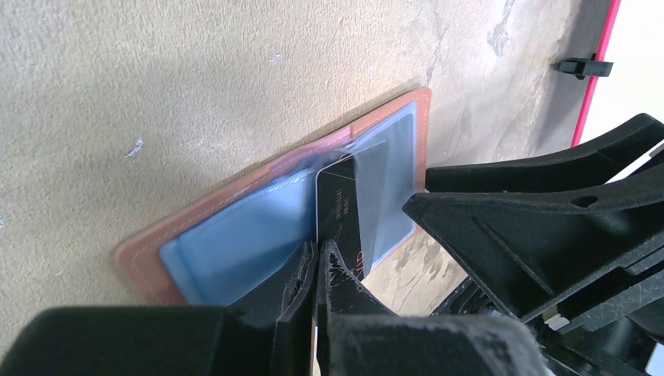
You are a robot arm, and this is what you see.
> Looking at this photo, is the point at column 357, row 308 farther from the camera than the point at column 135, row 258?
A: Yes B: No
B
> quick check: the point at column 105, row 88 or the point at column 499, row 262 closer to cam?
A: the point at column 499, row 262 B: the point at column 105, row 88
B
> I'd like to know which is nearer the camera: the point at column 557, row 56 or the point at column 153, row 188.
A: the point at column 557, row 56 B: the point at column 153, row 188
B
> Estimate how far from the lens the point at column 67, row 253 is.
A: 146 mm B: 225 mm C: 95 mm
C
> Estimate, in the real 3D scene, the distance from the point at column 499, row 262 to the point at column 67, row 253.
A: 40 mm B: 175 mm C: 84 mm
B
